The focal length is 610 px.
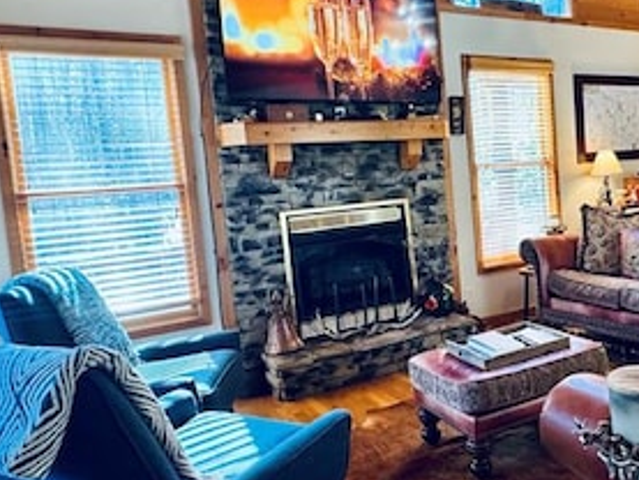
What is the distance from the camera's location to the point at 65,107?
12.7ft

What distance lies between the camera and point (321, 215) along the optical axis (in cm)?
432

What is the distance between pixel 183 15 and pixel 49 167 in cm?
119

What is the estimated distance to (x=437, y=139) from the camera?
457 cm

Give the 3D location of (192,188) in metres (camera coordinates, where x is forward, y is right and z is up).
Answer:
(4.08, -0.72, 0.33)

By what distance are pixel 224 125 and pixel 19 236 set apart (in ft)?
4.10

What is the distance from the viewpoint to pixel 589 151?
5.12 m

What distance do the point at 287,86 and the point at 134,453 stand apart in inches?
116

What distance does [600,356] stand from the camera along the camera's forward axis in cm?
272

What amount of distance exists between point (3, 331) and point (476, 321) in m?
2.92

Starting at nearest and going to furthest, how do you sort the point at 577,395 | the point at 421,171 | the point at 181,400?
the point at 577,395
the point at 181,400
the point at 421,171

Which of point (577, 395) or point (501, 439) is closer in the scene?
point (577, 395)

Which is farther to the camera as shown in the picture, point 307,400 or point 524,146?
point 524,146

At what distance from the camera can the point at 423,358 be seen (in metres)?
2.97

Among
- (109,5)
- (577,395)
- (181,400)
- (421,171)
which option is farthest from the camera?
(421,171)

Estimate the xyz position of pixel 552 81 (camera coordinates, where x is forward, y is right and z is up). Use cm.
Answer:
(495, 205, 139)

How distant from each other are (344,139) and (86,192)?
5.12 feet

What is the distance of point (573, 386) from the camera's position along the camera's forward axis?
1.50m

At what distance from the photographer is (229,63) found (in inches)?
157

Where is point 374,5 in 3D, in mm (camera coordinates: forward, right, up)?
(4275, 431, 1661)

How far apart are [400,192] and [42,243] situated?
2250mm

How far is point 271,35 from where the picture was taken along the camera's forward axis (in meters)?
4.04

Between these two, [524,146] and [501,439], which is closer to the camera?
[501,439]
